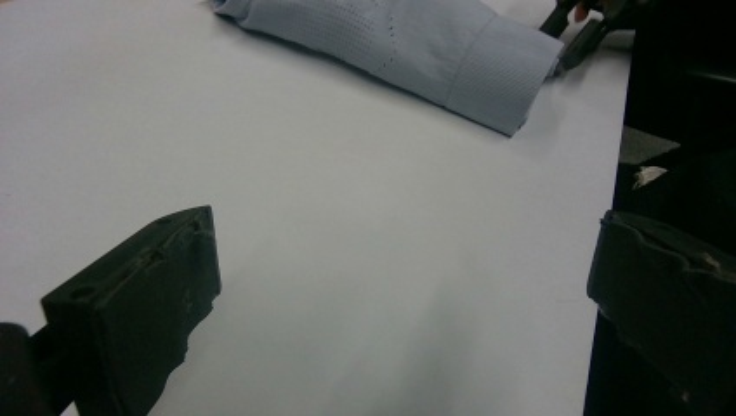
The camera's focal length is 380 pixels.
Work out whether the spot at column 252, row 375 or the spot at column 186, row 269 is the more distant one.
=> The spot at column 252, row 375, I'd say.
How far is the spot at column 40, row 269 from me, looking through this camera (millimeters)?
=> Looks like 163mm.
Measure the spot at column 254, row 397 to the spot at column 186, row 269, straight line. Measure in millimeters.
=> Roughly 85mm.
